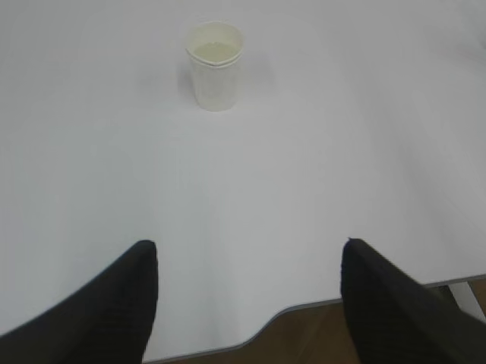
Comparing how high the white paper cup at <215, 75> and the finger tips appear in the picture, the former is higher.
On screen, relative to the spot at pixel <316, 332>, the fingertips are higher.
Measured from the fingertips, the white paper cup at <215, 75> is 325 mm away.
